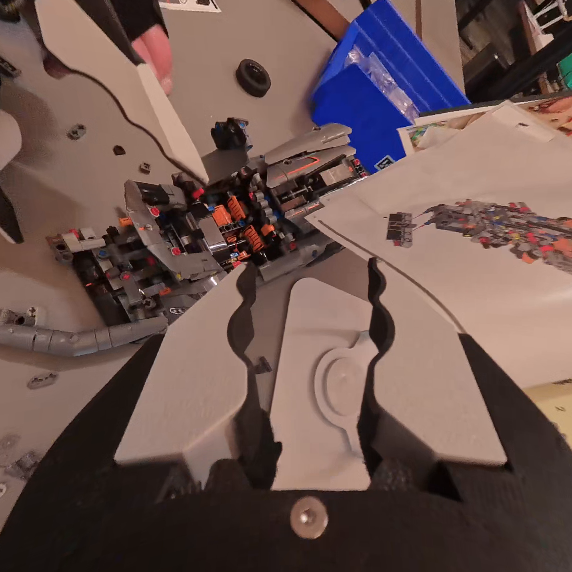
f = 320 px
relative depth the point at column 437, row 9 wrt the point at column 251, row 298 (millimetres) = 712
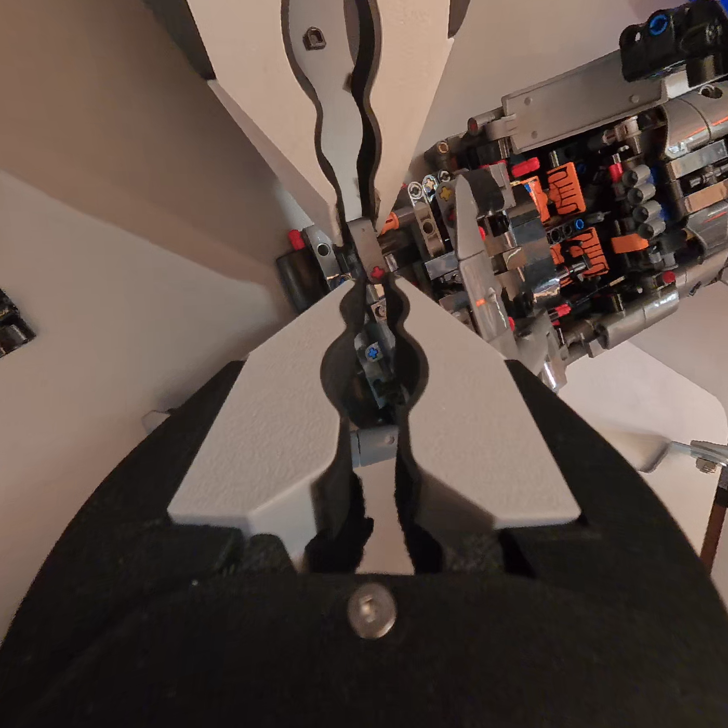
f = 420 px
relative depth the point at column 129, row 438 wrt the point at column 328, row 353 (millimetres) = 67
